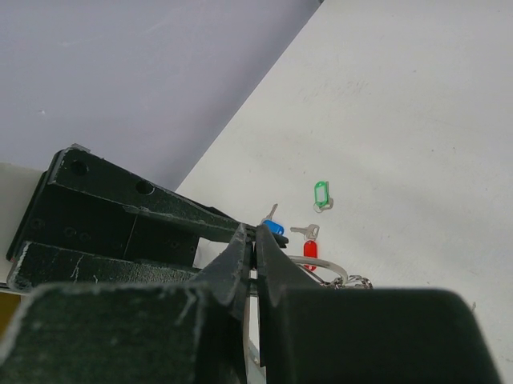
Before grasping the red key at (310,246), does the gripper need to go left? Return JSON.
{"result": false}

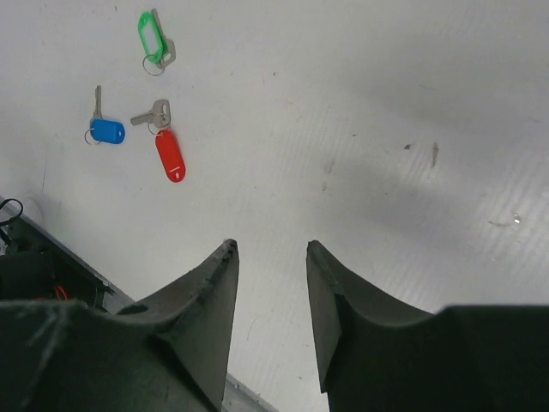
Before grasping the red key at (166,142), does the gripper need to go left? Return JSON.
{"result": true}

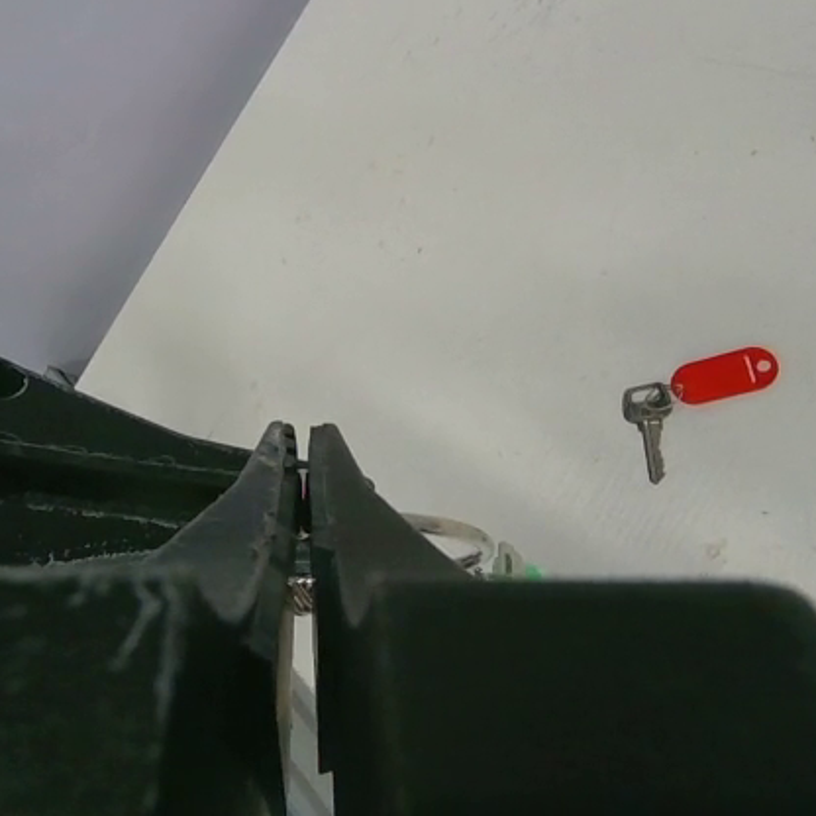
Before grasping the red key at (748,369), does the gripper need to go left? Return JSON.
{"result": false}

